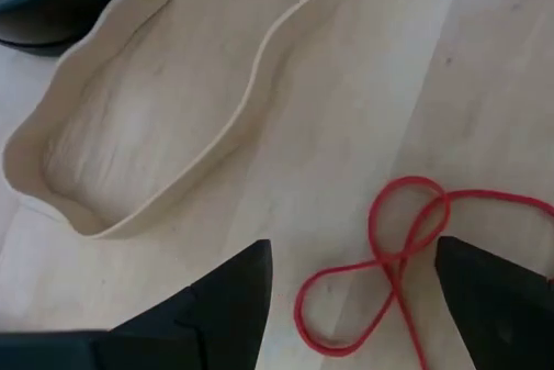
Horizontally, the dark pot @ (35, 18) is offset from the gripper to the left.
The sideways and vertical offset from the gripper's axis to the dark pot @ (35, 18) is 10.9 cm to the left and 6.9 cm up.
